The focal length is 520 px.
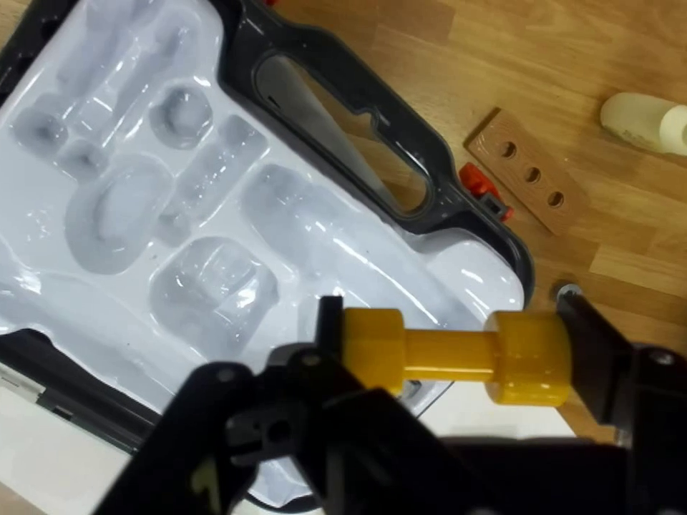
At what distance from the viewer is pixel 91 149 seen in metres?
0.253

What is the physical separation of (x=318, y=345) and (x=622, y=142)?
40.3cm

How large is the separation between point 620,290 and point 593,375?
39.8 cm

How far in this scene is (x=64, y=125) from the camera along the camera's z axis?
0.816ft

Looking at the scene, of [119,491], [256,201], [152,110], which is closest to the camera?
[119,491]

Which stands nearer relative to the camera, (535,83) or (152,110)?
(152,110)

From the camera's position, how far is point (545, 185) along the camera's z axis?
434 mm

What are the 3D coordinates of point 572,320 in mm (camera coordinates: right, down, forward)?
(66, 18, 150)

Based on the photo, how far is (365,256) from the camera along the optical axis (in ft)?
0.993

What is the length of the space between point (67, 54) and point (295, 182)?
115 millimetres

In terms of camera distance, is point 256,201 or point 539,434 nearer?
point 256,201

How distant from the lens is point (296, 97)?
11.04 inches

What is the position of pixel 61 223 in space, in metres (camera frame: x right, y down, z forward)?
(-0.135, -0.016, 0.255)

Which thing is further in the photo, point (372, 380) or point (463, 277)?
point (463, 277)

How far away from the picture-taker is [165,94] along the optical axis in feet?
0.810

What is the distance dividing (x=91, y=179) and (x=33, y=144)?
28mm

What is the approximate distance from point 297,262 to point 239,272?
46 millimetres

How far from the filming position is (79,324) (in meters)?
0.281

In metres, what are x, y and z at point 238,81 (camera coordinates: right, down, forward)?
(-0.049, -0.082, 0.248)

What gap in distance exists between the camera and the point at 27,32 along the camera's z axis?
0.772 ft

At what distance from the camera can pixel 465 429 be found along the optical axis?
0.384 metres

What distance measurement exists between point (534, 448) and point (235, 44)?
0.714ft

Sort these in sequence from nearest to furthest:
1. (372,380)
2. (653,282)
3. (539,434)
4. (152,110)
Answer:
(372,380), (152,110), (539,434), (653,282)
